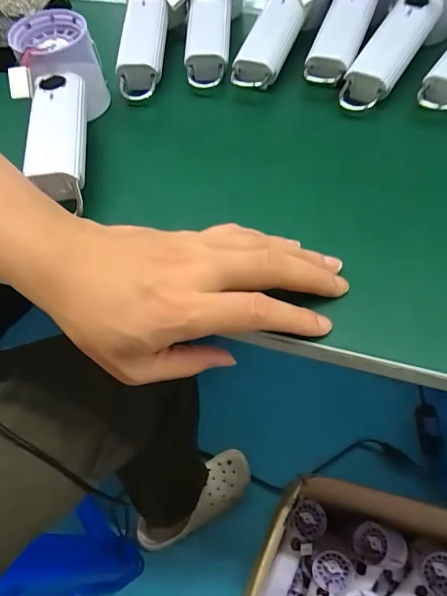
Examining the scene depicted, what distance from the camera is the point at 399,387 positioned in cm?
86.5

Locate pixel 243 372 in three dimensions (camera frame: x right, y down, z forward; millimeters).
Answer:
(49, 193, 898)

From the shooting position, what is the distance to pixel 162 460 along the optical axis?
20.87 inches

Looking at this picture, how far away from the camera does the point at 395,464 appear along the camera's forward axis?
0.85 meters

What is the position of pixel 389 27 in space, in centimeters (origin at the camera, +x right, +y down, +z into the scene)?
(14.7, -23.4, 35.9)

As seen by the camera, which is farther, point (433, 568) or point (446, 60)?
point (433, 568)

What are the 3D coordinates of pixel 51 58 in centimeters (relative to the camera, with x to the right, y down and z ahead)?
(-13.4, -18.2, 32.5)

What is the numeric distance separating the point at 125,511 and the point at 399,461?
658mm

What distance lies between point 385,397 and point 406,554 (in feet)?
1.22

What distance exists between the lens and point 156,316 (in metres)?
0.19

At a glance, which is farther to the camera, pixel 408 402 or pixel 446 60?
pixel 408 402

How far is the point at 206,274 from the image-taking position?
0.664 feet

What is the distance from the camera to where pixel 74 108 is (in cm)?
36.7

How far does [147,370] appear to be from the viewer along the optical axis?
0.22m

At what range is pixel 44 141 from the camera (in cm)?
40.8

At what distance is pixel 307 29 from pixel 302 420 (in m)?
0.78

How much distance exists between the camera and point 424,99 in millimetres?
325

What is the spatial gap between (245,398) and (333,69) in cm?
73.2

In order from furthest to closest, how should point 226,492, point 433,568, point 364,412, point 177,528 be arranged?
point 364,412 > point 226,492 > point 177,528 > point 433,568

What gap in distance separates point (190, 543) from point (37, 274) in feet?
2.69

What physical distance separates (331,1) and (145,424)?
0.52 m

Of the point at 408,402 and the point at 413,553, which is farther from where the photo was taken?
the point at 408,402

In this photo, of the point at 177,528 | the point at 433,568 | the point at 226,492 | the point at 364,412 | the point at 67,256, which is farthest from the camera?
the point at 364,412
